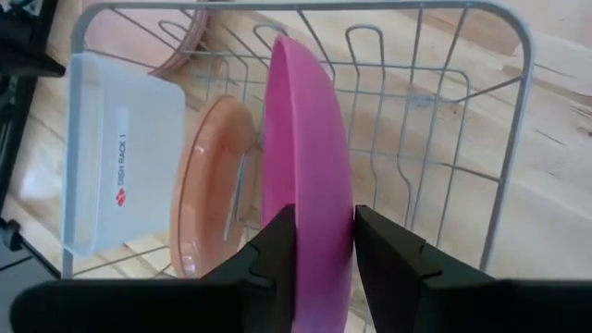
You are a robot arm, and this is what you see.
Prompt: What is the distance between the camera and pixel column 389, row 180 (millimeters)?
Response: About 332 mm from the camera.

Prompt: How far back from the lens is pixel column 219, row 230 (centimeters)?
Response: Somewhere near 25 cm.

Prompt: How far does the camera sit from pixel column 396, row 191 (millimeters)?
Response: 331 mm or so.

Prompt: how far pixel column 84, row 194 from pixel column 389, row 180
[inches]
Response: 13 in or so.

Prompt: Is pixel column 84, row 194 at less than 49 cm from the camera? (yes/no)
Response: Yes

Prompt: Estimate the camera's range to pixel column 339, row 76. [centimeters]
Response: Estimated at 34 cm.

